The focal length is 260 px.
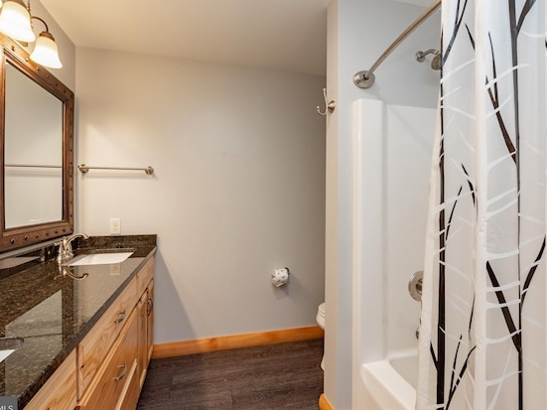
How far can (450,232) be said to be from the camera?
0.69 m

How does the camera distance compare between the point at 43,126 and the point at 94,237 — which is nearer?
the point at 43,126

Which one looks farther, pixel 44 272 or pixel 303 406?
pixel 303 406

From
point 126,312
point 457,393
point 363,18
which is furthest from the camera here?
point 363,18

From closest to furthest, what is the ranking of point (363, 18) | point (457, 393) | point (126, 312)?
point (457, 393) → point (126, 312) → point (363, 18)

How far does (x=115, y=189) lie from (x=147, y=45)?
3.62ft

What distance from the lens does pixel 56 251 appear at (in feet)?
5.20

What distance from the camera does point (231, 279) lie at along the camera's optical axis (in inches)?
85.7

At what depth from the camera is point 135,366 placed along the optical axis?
139 centimetres

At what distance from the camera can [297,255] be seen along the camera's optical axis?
232 centimetres

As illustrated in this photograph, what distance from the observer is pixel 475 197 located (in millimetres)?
638

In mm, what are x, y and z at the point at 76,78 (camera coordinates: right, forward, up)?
(-1473, 1884, 942)

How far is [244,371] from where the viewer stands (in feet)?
6.07

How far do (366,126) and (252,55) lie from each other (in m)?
1.21

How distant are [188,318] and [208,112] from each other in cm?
170

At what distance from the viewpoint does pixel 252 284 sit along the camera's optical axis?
2.22 meters

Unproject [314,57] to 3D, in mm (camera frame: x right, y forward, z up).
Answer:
(322, 2083, 1187)

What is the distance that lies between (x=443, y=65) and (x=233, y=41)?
1590 millimetres

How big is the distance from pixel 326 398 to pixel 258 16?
2.36 meters

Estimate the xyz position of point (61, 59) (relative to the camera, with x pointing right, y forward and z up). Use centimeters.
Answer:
(-143, 169, 98)

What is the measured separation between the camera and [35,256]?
140 centimetres

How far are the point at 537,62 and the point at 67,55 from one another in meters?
2.46
